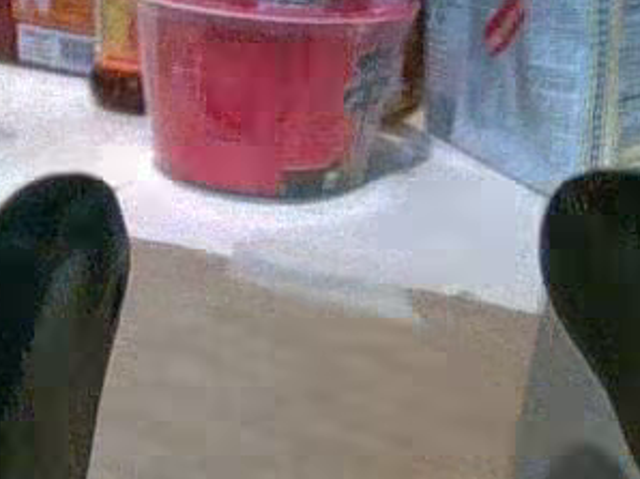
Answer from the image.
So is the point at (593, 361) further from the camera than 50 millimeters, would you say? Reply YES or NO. YES
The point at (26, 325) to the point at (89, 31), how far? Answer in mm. 482 millimeters
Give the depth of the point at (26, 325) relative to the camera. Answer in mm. 70 millimeters
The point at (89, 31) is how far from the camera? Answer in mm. 517 millimeters
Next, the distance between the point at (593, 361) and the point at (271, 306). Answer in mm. 196 millimeters
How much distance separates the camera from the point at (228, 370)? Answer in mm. 254 millimeters
